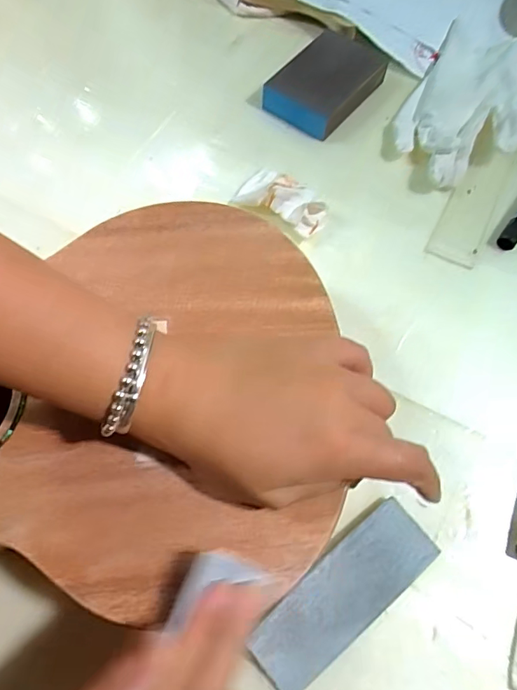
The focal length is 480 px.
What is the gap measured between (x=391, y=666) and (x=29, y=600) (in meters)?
0.21

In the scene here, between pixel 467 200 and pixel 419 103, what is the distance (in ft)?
0.34

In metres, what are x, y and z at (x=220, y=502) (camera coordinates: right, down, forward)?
(-0.019, 0.077, 0.240)

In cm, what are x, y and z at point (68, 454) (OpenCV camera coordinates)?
(-9.7, 5.6, 24.5)

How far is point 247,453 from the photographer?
0.21 metres

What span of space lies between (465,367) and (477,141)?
0.20 m

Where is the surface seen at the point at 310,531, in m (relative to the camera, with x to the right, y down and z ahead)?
(0.025, 0.089, 0.236)

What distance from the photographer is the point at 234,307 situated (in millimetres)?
274

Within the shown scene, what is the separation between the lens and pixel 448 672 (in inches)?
11.00

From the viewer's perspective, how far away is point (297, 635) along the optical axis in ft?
0.92

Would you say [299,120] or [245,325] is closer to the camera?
[245,325]

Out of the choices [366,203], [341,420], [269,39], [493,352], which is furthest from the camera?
[269,39]

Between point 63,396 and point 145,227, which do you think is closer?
point 63,396

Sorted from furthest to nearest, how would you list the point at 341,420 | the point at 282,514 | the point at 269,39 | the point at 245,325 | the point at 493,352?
the point at 269,39
the point at 493,352
the point at 245,325
the point at 282,514
the point at 341,420

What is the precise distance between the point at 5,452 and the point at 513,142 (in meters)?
0.44

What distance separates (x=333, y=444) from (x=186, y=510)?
0.271 ft

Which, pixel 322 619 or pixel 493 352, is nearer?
pixel 322 619

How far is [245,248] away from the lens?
0.29 m

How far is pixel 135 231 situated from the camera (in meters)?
0.29

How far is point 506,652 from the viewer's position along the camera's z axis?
0.926 ft

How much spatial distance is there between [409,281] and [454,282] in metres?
0.03

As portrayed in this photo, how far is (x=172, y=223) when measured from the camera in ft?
0.96

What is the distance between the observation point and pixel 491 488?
1.037ft
